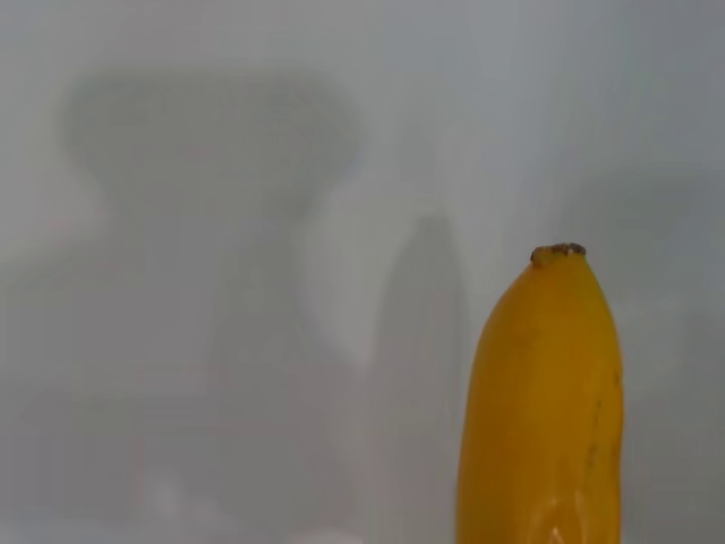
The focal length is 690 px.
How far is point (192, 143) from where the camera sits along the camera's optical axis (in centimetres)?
23.5

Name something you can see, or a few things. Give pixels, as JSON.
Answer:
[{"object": "banana", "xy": [545, 409]}]

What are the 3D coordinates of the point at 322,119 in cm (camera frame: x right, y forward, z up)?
(-1.1, 23.8, 5.4)

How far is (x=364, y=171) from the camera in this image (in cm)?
23.9

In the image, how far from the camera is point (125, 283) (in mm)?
234

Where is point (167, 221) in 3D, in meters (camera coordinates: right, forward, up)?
(-0.064, 0.235, 0.018)

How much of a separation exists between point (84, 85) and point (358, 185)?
0.319 ft

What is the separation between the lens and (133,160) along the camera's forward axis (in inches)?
9.21

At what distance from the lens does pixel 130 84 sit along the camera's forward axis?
0.767 ft

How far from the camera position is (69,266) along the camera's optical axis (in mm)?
233

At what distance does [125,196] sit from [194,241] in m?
0.027

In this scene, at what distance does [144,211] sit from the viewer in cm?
23.4

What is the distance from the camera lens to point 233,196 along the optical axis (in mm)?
236
